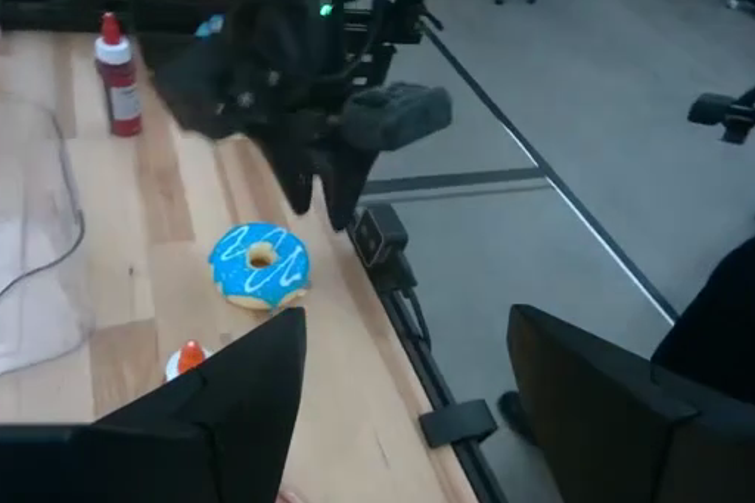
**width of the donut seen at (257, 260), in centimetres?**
7.9 centimetres.

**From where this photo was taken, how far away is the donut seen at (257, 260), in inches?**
16.2 inches.

